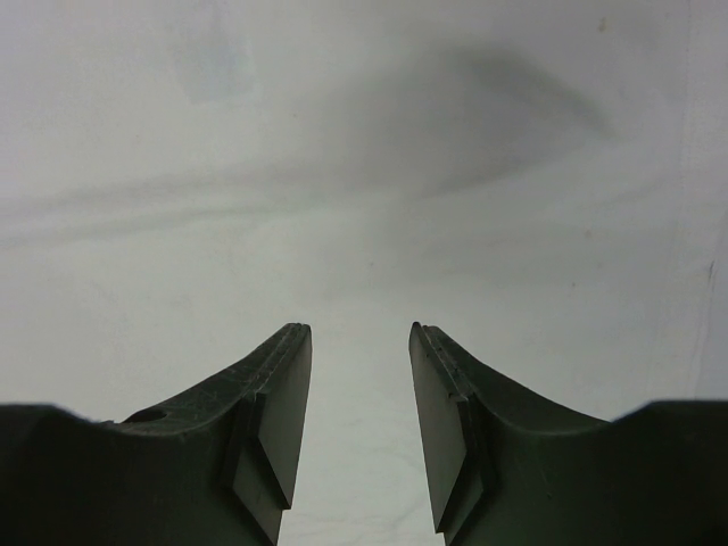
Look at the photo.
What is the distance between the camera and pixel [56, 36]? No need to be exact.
17 centimeters
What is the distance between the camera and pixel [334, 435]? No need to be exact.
28 centimeters
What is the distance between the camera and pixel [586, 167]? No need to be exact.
19 centimeters
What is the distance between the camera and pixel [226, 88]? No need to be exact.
18 centimeters
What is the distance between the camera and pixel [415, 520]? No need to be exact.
33 centimeters
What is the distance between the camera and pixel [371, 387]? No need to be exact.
26 centimeters
